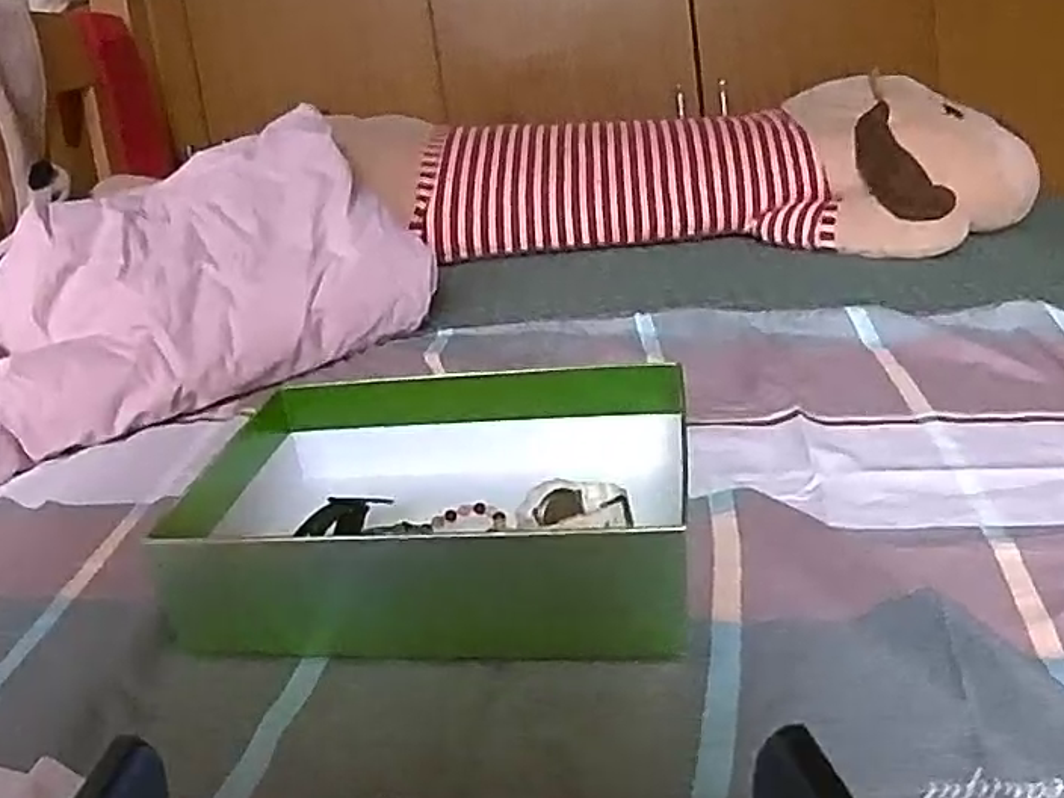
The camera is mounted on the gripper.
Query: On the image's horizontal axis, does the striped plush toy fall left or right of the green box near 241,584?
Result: Right
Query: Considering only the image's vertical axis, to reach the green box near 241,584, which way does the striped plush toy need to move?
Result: Down
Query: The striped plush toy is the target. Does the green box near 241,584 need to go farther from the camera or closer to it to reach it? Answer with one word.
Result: Farther
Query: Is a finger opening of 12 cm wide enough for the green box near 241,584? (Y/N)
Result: N
